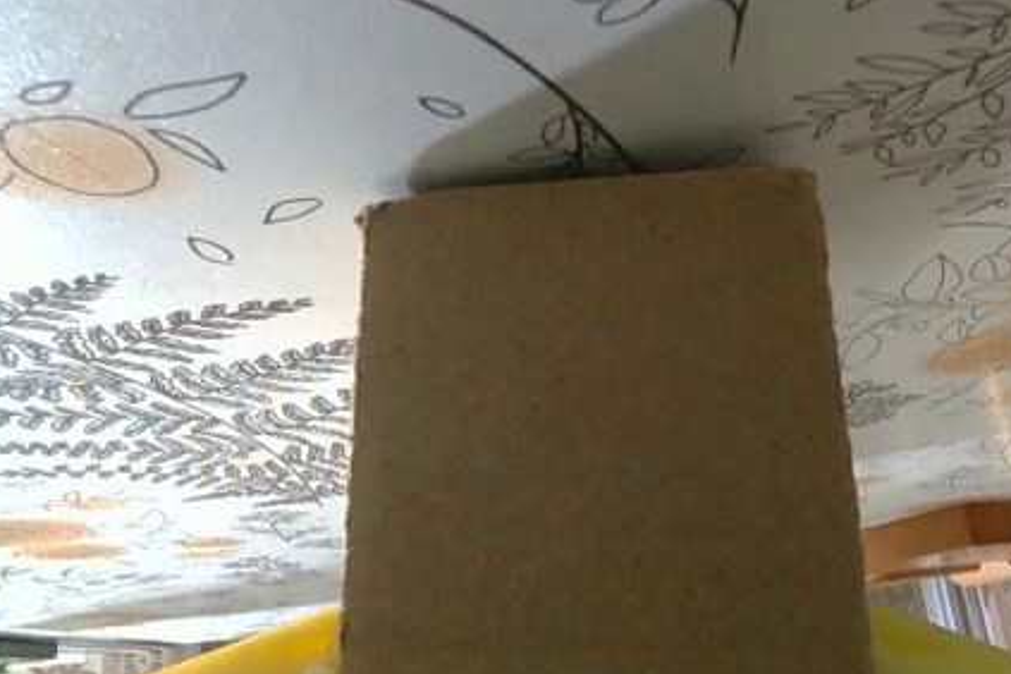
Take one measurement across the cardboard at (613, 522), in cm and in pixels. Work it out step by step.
Real size ≈ 4.1 cm
Endpoints: (350, 522), (856, 522)
Size in pixels = 856 - 350 = 506 px
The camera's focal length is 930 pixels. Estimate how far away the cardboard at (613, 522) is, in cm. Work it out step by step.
Distance from the camera = focal length · real size / size in pixels = 930 · 4.1 / 506 = 7.5 cm
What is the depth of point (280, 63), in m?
0.07
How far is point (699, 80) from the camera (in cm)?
7.5
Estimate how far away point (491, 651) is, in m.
0.07
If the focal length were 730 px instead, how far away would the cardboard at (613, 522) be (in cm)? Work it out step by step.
Distance from the camera = focal length · real size / size in pixels = 730 · 4.1 / 506 = 5.9 cm
